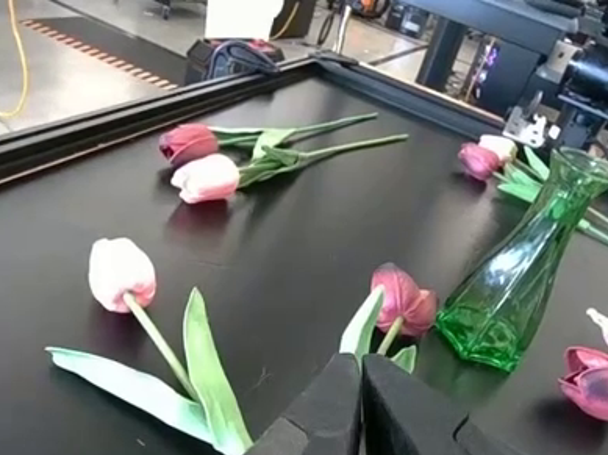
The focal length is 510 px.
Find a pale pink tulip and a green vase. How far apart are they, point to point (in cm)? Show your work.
Pale pink tulip: pixel (121, 268), depth ~ 25.4 cm
Green vase: pixel (489, 318), depth ~ 29.5 cm
Offset across the image ~ 20.1 cm
Depth offset = 29.5 - 25.4 = 4.1 cm
Total distance = sqrt(offset across the image**2 + depth offset**2) = sqrt(20.1**2 + 4.1**2) = 20.5 cm
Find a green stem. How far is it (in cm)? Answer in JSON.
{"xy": [399, 321], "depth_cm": 28.9}
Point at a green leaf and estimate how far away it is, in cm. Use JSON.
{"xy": [128, 383], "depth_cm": 22.2}
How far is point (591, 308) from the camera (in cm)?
39.8
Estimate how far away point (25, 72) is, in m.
2.47
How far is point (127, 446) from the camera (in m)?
0.21
